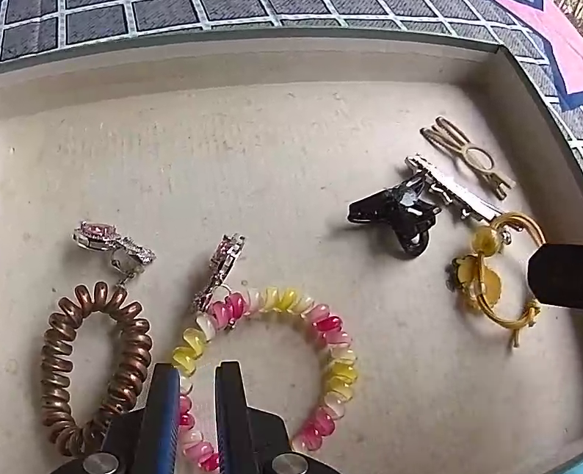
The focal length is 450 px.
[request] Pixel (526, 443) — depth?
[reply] 16.4cm, roughly.
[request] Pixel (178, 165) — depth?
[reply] It's roughly 19.4cm from the lens.
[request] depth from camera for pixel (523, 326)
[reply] Roughly 18.2cm from the viewpoint.
